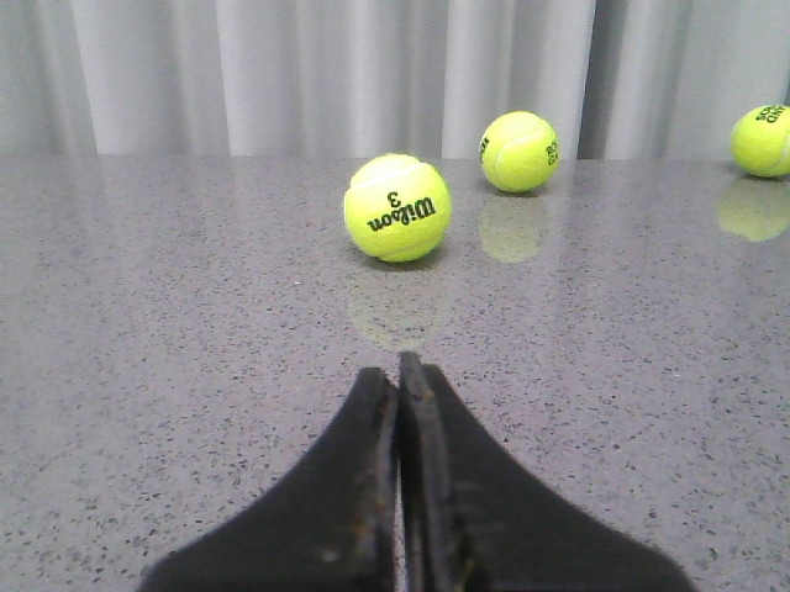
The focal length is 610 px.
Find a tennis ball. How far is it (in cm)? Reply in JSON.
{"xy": [395, 207], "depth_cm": 34.5}
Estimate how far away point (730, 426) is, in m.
0.24
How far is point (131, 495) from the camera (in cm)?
20.4
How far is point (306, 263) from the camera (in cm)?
37.8
